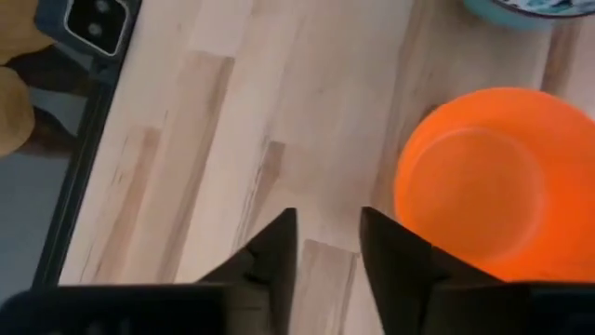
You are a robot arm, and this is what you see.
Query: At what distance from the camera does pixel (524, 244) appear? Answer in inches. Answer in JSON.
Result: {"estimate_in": 8}
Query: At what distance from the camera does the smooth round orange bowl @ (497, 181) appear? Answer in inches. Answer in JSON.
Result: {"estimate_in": 8}
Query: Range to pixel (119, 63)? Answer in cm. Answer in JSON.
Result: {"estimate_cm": 25}
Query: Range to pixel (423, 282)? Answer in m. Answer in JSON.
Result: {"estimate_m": 0.06}
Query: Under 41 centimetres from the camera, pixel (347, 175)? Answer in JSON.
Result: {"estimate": true}
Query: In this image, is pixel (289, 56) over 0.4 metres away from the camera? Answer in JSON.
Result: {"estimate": false}
